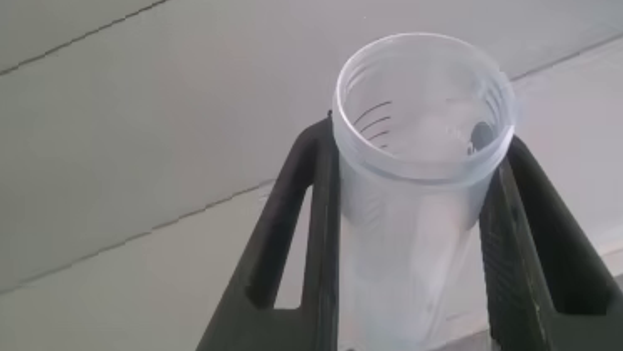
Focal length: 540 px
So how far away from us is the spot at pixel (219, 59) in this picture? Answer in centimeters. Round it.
103 centimeters, roughly.

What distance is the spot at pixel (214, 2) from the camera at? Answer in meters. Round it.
Close to 1.02 meters.

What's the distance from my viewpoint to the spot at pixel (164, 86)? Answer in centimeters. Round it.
About 104 centimeters.

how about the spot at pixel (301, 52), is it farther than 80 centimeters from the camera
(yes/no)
Yes

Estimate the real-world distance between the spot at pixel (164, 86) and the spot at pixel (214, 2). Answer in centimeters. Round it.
roughly 18 centimeters

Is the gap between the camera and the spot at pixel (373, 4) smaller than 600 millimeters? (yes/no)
No

